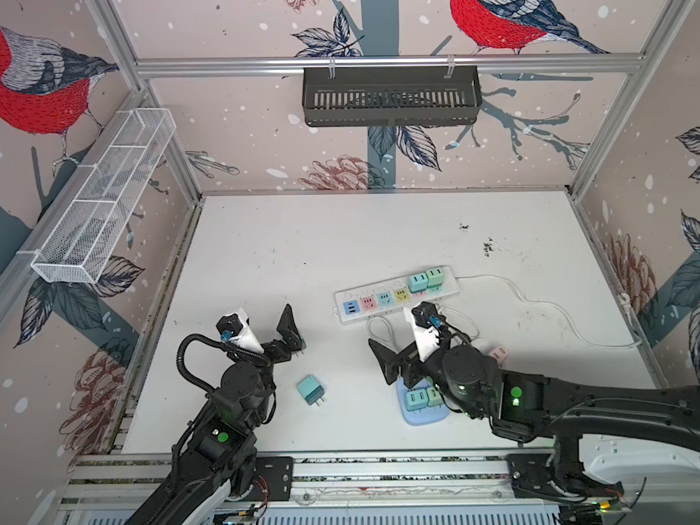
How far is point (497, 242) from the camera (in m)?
1.112
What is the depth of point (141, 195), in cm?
80.6
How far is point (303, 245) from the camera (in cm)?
112.5
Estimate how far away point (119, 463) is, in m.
0.780
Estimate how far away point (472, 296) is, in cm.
99.7
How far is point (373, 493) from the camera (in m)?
0.734
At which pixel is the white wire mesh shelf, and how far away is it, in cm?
(102, 198), 79.5 cm
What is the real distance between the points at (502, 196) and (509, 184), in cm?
4.9
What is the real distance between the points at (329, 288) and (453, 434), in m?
0.420
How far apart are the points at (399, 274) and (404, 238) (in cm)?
13.2
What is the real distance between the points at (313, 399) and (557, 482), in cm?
47.7
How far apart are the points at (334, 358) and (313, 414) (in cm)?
12.1
